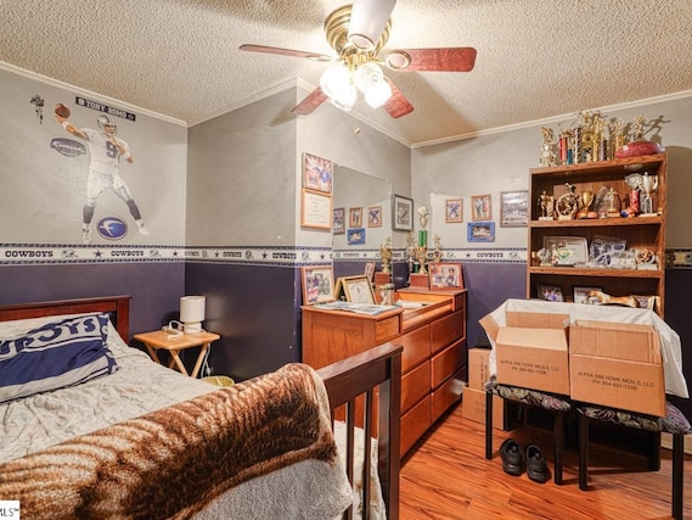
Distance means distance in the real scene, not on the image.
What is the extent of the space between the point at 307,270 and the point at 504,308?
144 cm

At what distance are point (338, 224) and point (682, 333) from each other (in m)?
2.46

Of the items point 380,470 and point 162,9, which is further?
point 162,9

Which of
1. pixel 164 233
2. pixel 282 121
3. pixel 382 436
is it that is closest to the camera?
pixel 382 436

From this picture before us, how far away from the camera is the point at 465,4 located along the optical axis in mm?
1476

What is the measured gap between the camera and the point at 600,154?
2361 millimetres

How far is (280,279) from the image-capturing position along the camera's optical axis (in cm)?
224

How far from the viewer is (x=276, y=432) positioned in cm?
75

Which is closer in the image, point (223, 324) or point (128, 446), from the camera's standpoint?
point (128, 446)

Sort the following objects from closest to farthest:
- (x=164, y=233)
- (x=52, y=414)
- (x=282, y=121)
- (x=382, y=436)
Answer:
(x=382, y=436) < (x=52, y=414) < (x=282, y=121) < (x=164, y=233)

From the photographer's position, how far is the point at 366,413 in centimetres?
105

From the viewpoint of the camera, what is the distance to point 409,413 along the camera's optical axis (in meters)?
2.13

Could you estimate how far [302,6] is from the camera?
1.50m

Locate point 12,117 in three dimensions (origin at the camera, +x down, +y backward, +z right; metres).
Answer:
(-0.86, -2.07, -2.01)

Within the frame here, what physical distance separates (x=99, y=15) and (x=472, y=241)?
2.94 meters

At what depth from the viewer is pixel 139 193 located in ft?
8.71

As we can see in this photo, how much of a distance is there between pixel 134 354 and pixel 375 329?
157 centimetres

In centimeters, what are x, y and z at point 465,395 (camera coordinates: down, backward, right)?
(107, -266, 94)

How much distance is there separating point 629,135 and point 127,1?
3161mm

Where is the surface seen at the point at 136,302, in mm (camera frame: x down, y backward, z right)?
(333, -2653, -1630)

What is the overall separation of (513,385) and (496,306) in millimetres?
1079

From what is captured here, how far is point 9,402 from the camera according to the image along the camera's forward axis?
5.22 feet

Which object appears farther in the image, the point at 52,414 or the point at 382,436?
the point at 52,414
